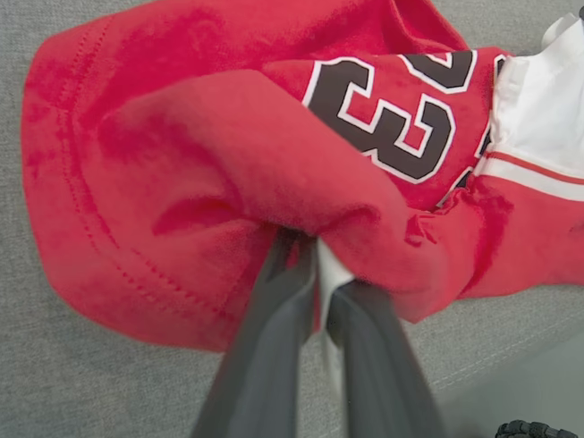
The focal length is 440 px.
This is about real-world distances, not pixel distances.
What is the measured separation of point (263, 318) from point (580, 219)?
24.4 cm

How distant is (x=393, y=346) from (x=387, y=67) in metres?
0.147

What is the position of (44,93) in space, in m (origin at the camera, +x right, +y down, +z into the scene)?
(-0.089, -0.045, 0.152)

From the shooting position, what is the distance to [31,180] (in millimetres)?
146

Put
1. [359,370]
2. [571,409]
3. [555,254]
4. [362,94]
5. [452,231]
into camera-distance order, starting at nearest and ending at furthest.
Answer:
[359,370] → [362,94] → [452,231] → [555,254] → [571,409]

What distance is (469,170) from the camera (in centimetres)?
21.6

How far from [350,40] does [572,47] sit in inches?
5.27

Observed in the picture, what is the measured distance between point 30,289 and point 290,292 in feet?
0.377

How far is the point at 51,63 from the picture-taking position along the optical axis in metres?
0.153

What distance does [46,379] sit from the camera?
0.485 ft

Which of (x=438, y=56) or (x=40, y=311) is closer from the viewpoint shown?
(x=40, y=311)

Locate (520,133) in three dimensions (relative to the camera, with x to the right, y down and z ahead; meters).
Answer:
(0.118, -0.044, 0.217)

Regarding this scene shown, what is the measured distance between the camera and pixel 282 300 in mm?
74

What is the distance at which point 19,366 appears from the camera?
0.475ft

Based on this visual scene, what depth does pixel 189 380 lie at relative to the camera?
169mm

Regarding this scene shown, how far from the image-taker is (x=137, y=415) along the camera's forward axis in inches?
6.32

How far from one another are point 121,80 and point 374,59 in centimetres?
10.4

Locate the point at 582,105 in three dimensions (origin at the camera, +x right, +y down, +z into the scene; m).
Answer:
(0.163, -0.064, 0.233)

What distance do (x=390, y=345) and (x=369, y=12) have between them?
0.620 feet

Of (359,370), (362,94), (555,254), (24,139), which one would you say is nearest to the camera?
(359,370)

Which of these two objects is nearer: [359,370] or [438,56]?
[359,370]

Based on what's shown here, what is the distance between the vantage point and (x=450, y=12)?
0.876 ft

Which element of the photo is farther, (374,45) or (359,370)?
(374,45)
